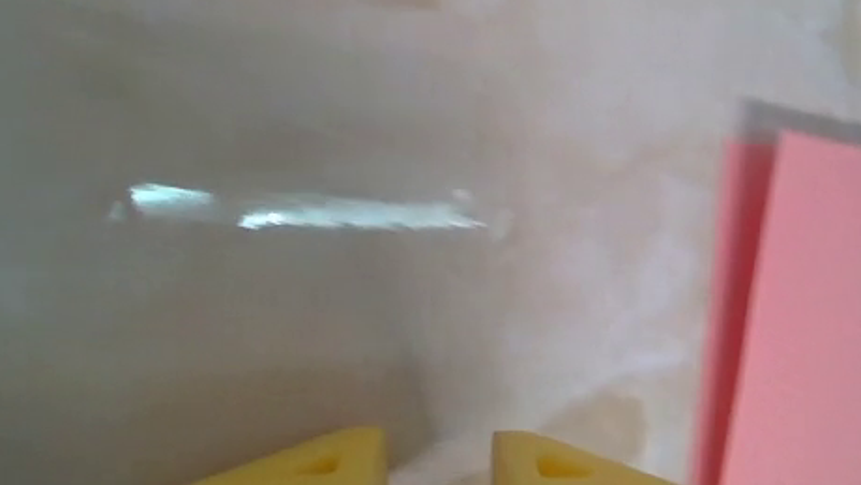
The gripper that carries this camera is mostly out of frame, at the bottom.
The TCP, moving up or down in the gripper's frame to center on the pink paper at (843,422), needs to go 40 millimetres down.
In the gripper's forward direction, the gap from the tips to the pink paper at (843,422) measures 50 millimetres.
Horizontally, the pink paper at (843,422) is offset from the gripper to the right.
